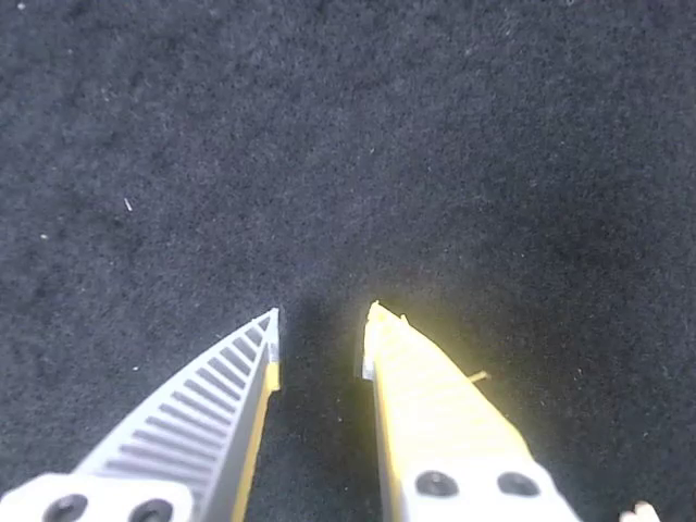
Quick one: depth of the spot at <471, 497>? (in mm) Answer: 71 millimetres
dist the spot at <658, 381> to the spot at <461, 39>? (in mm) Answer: 113 millimetres
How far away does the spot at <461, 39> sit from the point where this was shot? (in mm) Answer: 136 millimetres
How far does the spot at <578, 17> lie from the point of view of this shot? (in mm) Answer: 140 millimetres
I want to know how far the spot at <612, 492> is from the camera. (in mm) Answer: 144 millimetres
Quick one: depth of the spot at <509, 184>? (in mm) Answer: 139 millimetres
